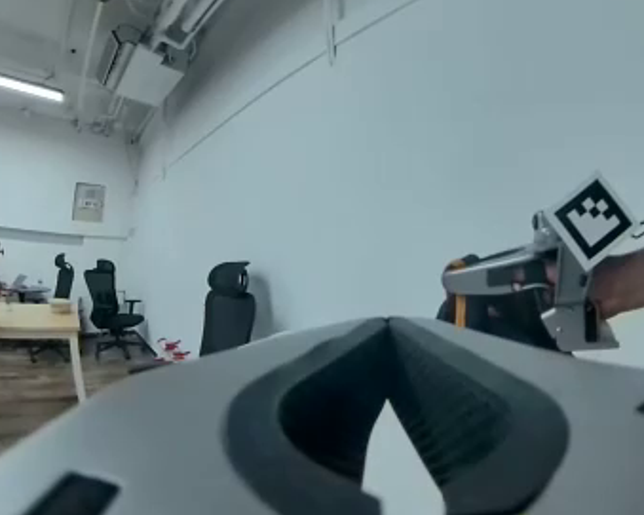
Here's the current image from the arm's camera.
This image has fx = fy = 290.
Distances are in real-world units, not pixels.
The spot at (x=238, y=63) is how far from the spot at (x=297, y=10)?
Roughly 68 cm.
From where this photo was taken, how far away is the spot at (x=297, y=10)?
Roughly 133 cm.
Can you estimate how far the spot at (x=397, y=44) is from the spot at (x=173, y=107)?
Roughly 309 cm.
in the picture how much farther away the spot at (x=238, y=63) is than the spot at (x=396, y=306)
Roughly 86 cm.
